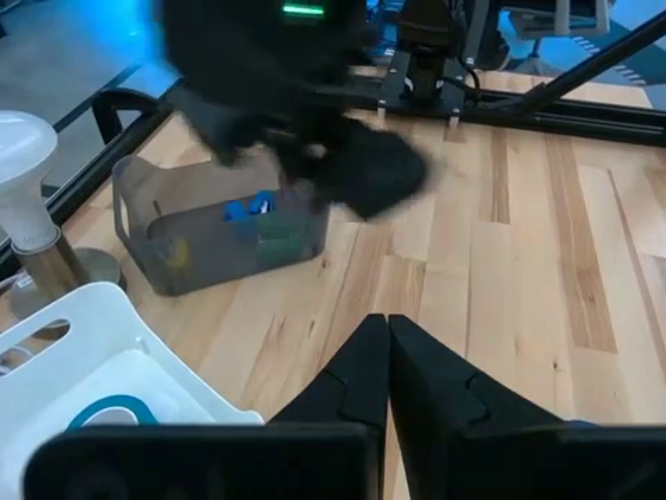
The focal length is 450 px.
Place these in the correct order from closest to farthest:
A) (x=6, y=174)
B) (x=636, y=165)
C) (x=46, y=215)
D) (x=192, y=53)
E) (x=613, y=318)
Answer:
(x=192, y=53)
(x=6, y=174)
(x=46, y=215)
(x=613, y=318)
(x=636, y=165)

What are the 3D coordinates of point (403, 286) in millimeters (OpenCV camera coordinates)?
(70, 37, 446)

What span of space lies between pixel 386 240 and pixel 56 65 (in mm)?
3105

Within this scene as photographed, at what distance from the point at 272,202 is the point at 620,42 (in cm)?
47.3

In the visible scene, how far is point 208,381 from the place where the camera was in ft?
1.230

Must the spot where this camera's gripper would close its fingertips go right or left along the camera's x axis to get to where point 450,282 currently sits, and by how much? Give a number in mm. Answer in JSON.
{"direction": "right", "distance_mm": 104}

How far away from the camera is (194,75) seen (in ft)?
0.624

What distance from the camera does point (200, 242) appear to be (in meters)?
0.394

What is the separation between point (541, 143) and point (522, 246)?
0.734 feet

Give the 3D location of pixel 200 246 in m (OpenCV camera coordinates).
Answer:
(-0.116, -0.003, 0.398)

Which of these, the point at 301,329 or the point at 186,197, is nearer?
the point at 301,329

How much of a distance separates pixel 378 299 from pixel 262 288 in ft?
0.372

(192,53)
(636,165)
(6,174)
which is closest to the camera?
(192,53)

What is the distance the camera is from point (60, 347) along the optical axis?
1.136ft

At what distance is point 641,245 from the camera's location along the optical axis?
19.07 inches

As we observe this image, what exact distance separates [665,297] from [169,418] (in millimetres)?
471

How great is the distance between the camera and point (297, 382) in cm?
37.3

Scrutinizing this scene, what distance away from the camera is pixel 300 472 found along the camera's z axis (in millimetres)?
36

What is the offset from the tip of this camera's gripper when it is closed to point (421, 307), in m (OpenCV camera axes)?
(0.071, 0.035, 0.319)

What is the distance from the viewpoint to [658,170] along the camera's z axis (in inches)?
22.99

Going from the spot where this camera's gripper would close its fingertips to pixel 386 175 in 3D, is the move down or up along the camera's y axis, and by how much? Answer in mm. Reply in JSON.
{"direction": "up", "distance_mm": 61}

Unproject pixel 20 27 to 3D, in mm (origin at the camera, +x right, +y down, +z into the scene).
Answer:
(-2194, -1563, 3207)

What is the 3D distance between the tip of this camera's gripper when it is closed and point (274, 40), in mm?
129

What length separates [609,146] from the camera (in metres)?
0.625

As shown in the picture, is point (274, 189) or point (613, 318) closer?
point (613, 318)

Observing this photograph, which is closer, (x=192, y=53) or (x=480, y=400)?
(x=480, y=400)

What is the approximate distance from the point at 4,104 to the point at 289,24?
9.718 ft
